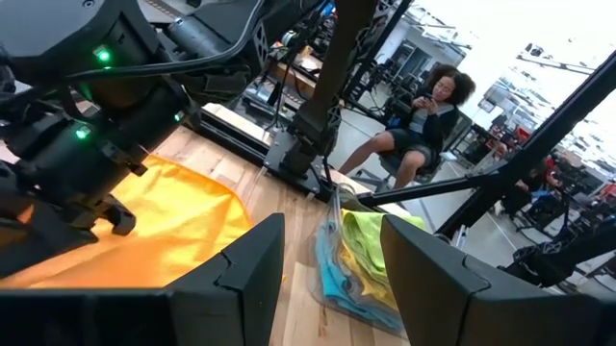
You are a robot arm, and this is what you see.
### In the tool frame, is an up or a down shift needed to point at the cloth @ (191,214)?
Down.

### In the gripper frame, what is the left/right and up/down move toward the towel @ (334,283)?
2.2 cm right, then 22.6 cm down.

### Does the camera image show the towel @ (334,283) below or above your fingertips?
Below.

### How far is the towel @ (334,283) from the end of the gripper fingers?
~33.9 cm.

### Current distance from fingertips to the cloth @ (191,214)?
~35.5 cm.

